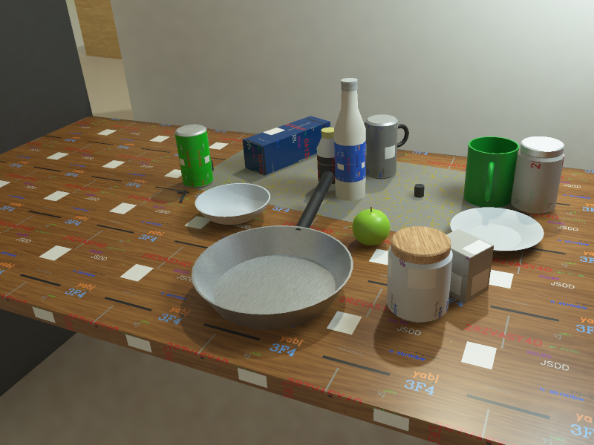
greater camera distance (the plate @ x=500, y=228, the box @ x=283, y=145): The box
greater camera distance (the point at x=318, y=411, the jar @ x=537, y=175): The point at x=318, y=411
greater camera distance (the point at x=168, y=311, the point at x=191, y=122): The point at x=191, y=122
